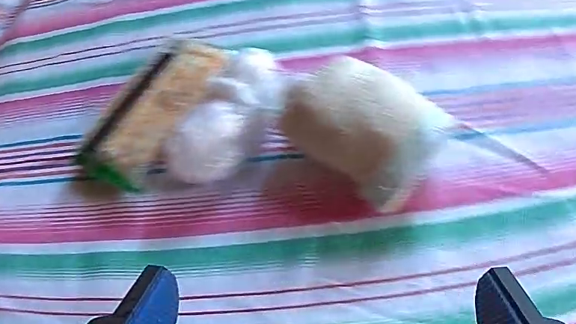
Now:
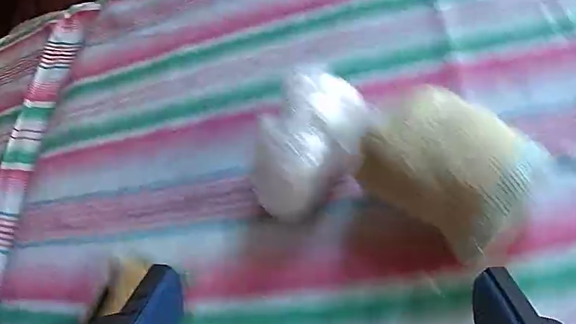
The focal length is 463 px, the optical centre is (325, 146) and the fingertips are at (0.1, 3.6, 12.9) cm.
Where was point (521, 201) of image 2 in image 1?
[427, 160]
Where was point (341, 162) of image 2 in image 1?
[264, 119]
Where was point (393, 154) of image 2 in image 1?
[315, 109]
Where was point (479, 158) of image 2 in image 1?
[393, 116]
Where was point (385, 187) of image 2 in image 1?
[305, 139]
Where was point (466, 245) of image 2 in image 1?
[376, 192]
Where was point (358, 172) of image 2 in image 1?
[280, 125]
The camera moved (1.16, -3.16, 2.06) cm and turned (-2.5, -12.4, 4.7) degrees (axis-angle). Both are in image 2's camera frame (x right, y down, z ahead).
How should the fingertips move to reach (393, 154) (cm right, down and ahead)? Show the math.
Match in image 1: (315, 109)
Lens distortion: small
With the camera's turn undone = (315, 109) rotated by (2.5, 12.4, -4.7) degrees = (412, 84)
Disparity in y = 84 - 154 = -70 px
Pixels from centre = 84 - 146 = -62 px
Depth = (focal length * move down - pixels from centre * move ahead) / disparity = (463 * (-3.16) - (-62) * 2.06) / (-70) = (-1463.08 - (-127.72)) / (-70) = -1335.36 / (-70) = 19.1 cm
Right of the camera = (x - centre x) * depth / focal length = (393 - 325) * 19.1 / 463 = 2.8 cm
Down from the camera = (y - centre y) * depth / focal length = (154 - 146) * 19.1 / 463 = 0.3 cm
From the fingertips = (right, down, depth) - fingertips = (2.8, 0.3, 19.1) - (0.1, 3.6, 12.9) = (2.7, -3.3, 6.2) cm
If I closed now, would that point be between the fingertips? no
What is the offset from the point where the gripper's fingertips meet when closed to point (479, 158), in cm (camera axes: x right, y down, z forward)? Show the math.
Match in image 1: (393, 116)
Lens distortion: small
With the camera's turn undone = (393, 116) rotated by (2.5, 12.4, -4.7) degrees = (497, 83)
Disparity in y = 83 - 158 = -75 px
Pixels from centre = 83 - 146 = -63 px
Depth = (focal length * move down - pixels from centre * move ahead) / disparity = (463 * (-3.16) - (-63) * 2.06) / (-75) = (-1463.08 - (-129.78)) / (-75) = -1333.3 / (-75) = 17.8 cm
Right of the camera ~ 6.1 cm
Down from the camera ~ 0.5 cm
From the fingertips = (right, down, depth) - fingertips = (6.1, 0.5, 17.8) - (0.1, 3.6, 12.9) = (6.0, -3.1, 4.9) cm
If I closed now, would that point be between the fingertips? no
